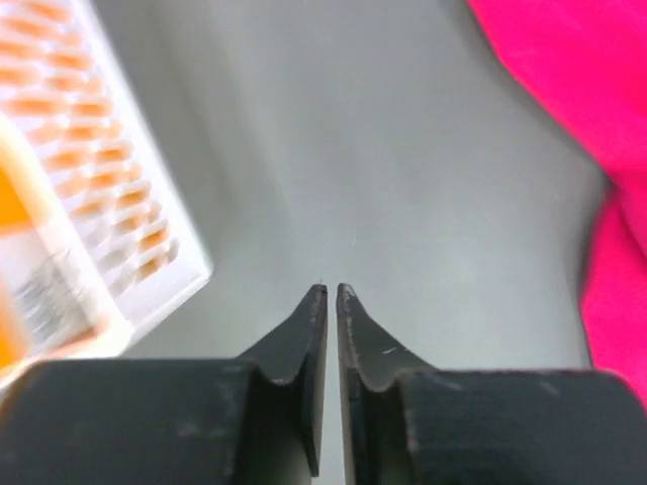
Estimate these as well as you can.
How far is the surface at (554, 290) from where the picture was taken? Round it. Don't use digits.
twenty-two centimetres
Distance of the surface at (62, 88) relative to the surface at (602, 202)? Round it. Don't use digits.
twenty-seven centimetres
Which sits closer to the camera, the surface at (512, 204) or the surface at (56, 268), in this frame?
the surface at (56, 268)
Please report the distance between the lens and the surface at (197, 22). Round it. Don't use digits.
twenty-one centimetres
